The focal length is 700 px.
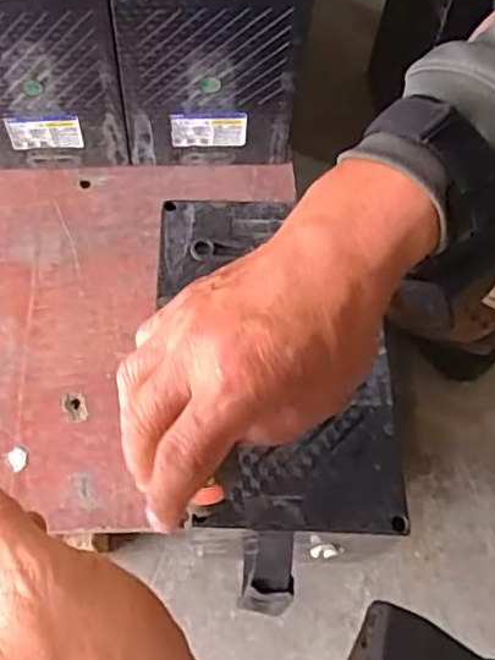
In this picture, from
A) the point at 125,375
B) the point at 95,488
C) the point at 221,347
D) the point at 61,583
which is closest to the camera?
the point at 61,583

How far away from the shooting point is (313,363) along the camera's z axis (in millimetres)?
300

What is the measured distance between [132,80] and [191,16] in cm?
9.5

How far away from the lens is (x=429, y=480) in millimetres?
772

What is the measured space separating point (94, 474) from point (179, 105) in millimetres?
369

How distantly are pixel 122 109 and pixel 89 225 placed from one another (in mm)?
133

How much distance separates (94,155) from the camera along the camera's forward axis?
2.458 feet

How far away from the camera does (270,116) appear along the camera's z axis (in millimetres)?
717

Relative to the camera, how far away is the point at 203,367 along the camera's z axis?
0.970ft

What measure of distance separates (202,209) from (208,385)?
31.4 centimetres

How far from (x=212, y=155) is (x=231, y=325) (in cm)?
51.0

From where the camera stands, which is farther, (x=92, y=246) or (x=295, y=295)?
(x=92, y=246)

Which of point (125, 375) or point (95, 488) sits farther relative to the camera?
point (95, 488)

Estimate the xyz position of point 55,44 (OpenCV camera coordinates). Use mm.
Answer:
(-177, -263, 602)

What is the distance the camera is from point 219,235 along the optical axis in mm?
572

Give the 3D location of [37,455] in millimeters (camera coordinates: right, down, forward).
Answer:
(-197, 114, 642)

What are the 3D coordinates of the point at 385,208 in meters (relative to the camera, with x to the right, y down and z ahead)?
(0.058, -0.053, 0.302)

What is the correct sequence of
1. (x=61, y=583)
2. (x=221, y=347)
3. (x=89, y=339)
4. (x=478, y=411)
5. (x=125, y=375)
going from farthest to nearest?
(x=478, y=411)
(x=89, y=339)
(x=125, y=375)
(x=221, y=347)
(x=61, y=583)

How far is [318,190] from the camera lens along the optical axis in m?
0.319

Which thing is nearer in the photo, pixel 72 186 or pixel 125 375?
pixel 125 375

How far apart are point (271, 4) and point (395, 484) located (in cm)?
40.0

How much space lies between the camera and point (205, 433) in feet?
0.956

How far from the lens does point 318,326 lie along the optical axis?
0.971ft
